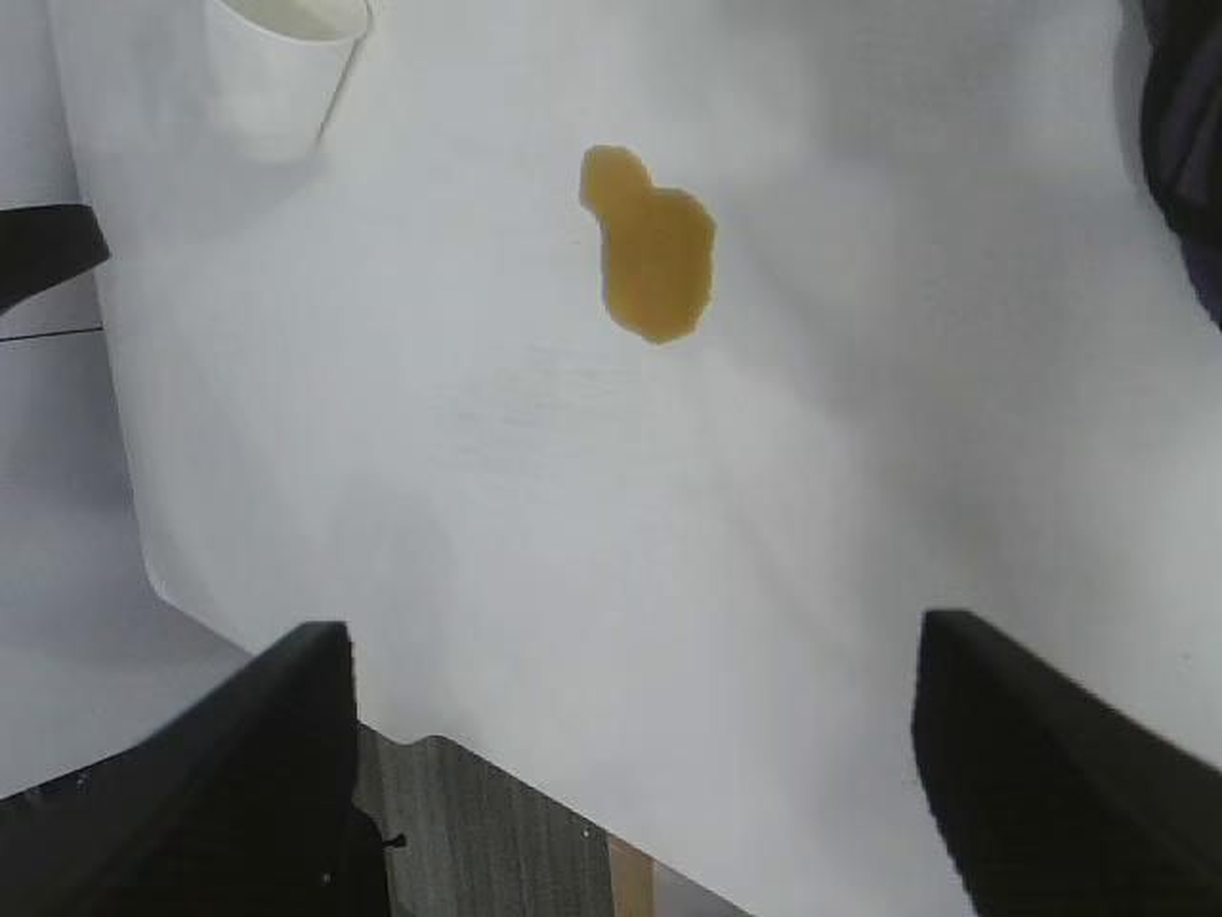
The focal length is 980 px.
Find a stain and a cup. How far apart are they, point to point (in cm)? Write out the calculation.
Stain: pixel (652, 243), depth ~ 35.4 cm
Cup: pixel (289, 65), depth ~ 48.9 cm
Difference in the image plane ~ 20.9 cm
Depth difference = 48.9 - 35.4 = 13.5 cm
Distance = sqrt(difference in the image plane**2 + depth difference**2) = sqrt(20.9**2 + 13.5**2) = 24.9 cm
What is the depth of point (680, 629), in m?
0.375
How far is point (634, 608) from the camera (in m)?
0.389
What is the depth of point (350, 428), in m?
0.511
